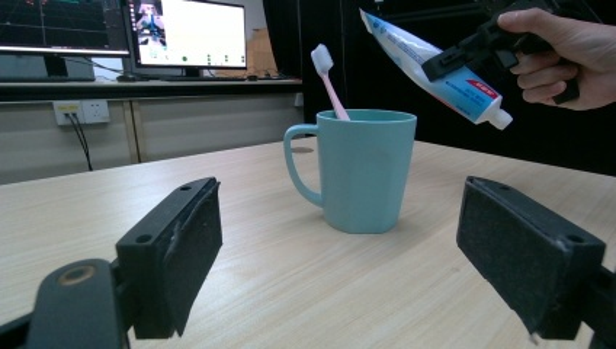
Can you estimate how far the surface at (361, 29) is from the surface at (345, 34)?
10 centimetres
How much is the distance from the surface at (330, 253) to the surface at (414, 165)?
30 centimetres
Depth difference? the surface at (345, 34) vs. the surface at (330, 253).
126 centimetres
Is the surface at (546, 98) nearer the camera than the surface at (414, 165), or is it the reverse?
The surface at (546, 98)
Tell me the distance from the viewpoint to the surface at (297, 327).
18 centimetres
